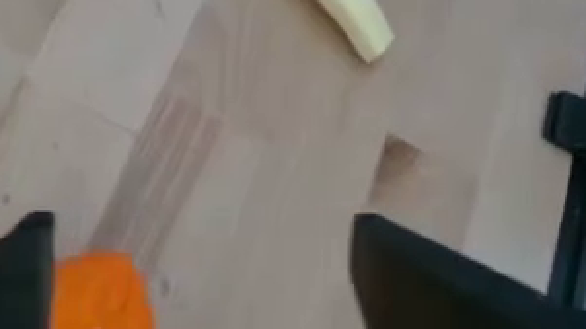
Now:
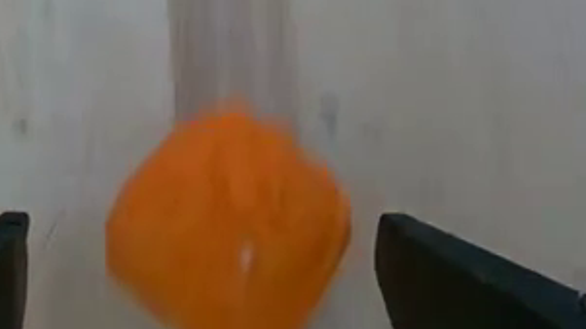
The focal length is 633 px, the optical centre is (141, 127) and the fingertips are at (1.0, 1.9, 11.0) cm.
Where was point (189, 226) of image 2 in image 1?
[81, 305]
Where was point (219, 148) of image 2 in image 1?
[111, 276]
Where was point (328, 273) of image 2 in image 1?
out of view
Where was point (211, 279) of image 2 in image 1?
out of view
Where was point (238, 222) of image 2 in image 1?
[105, 315]
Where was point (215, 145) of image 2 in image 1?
[110, 273]
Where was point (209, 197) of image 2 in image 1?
[95, 296]
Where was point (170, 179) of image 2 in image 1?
[80, 277]
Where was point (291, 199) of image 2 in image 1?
[132, 317]
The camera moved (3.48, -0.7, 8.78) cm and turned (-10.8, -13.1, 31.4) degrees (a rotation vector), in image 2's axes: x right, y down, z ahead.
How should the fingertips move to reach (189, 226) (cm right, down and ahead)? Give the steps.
In image 1: (81, 305)
Lens distortion: small
Corrected for the turn = (81, 305) rotated by (10.8, 13.1, -31.4) degrees = (288, 155)
Parallax in x = 288 - 189 = 99 px
Pixels from centre = 288 - 141 = 147 px
Depth = (focal length * move right - pixels from centre * move ahead) / parallax = (633 * 3.48 - 147 * 8.78) / 99 = (2202.84 - 1290.66) / 99 = 912.18 / 99 = 9.2 cm
Right of the camera = (x - centre x) * depth / focal length = (189 - 141) * 9.2 / 633 = 0.7 cm
Down from the camera = (y - centre y) * depth / focal length = (226 - 127) * 9.2 / 633 = 1.4 cm
From the fingertips = (right, down, depth) - fingertips = (0.7, 1.4, 9.2) - (1.0, 1.9, 11.0) = (-0.3, -0.5, -1.8) cm
Would the fingertips close on that exact spot? maybe
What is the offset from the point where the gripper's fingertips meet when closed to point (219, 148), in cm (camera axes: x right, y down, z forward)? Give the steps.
In image 1: (111, 276)
Lens distortion: small
Corrected for the turn = (111, 276) rotated by (10.8, 13.1, -31.4) degrees = (300, 116)
Parallax in x = 300 - 219 = 81 px
Pixels from centre = 300 - 141 = 159 px
Depth = (focal length * move right - pixels from centre * move ahead) / parallax = (633 * 3.48 - 159 * 8.78) / 81 = (2202.84 - 1396.02) / 81 = 806.82 / 81 = 10.0 cm
Right of the camera = (x - centre x) * depth / focal length = (219 - 141) * 10.0 / 633 = 1.2 cm
Down from the camera = (y - centre y) * depth / focal length = (148 - 127) * 10.0 / 633 = 0.3 cm
From the fingertips = (right, down, depth) - fingertips = (1.2, 0.3, 10.0) - (1.0, 1.9, 11.0) = (0.2, -1.6, -1.0) cm
Would the fingertips close on that exact spot? no
